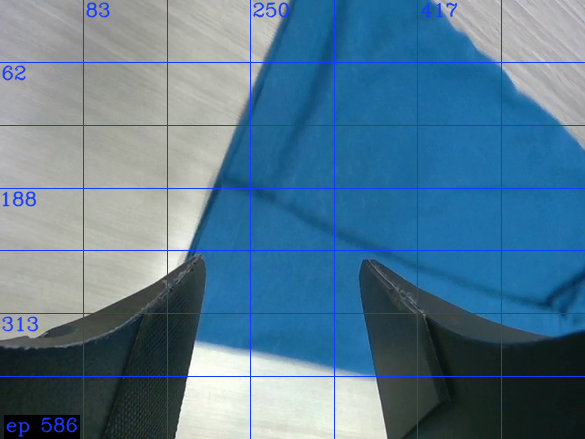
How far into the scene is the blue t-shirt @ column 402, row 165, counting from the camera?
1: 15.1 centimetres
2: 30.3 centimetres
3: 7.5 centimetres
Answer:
2
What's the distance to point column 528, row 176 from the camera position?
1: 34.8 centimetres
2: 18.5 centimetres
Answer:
1
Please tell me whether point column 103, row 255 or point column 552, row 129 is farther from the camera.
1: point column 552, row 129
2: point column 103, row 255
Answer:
1
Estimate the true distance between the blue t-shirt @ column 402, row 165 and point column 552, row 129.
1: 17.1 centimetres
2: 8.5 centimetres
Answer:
1
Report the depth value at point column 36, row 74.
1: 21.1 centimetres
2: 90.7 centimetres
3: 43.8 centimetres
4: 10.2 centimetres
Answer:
1
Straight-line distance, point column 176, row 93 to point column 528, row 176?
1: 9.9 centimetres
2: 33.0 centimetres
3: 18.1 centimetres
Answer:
2
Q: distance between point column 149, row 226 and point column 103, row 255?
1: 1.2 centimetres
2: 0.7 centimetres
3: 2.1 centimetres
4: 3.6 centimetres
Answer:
4
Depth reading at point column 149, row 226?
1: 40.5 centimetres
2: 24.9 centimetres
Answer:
2
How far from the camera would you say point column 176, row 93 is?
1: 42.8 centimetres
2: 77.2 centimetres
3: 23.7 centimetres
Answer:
3
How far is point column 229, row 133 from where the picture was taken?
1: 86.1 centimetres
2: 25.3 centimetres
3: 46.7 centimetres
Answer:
2
